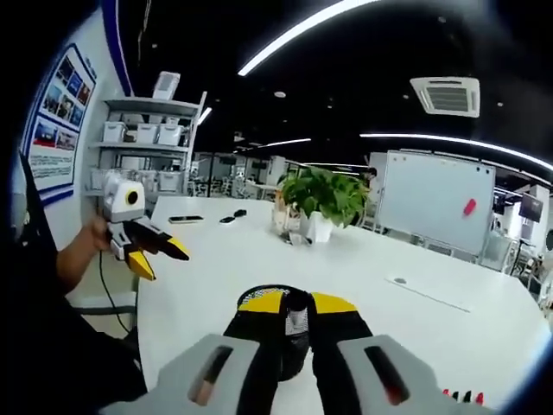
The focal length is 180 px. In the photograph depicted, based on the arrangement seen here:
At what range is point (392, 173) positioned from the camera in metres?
1.232

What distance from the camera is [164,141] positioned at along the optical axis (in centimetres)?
171.8

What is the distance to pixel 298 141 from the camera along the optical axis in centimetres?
547.0

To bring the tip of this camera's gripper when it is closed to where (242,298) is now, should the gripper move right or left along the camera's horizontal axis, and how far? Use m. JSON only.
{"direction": "left", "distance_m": 0.062}

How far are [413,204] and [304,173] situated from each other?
92.0 centimetres

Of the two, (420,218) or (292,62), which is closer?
(420,218)

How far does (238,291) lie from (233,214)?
2.461 feet

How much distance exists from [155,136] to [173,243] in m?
2.271

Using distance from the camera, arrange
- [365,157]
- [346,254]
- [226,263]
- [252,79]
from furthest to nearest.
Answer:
1. [365,157]
2. [252,79]
3. [346,254]
4. [226,263]

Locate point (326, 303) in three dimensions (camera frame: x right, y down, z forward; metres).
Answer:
(0.021, 0.054, 0.096)

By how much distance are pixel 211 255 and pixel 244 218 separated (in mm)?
543

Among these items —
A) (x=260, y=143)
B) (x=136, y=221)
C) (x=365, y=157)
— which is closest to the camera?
(x=136, y=221)

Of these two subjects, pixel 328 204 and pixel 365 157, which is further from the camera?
pixel 365 157

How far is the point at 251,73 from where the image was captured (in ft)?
7.840

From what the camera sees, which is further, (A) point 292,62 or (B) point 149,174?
(A) point 292,62

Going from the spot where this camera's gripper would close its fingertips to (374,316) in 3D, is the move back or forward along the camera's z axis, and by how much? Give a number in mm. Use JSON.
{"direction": "forward", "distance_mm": 163}

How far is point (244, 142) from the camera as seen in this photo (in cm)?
552.3

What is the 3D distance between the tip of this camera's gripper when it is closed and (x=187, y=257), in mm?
219

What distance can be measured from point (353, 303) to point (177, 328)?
339 millimetres

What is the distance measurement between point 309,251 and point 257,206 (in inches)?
39.04

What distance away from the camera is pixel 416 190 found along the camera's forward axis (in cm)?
108.7

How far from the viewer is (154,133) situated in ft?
5.316

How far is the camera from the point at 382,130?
3.537 metres

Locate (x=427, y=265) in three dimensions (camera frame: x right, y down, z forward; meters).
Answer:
(0.567, 0.225, 0.571)

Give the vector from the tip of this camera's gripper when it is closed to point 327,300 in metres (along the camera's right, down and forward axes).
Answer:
(0.011, -0.002, -0.029)

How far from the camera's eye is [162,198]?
1245 millimetres

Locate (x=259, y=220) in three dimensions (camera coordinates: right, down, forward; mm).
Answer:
(-168, 53, 1007)
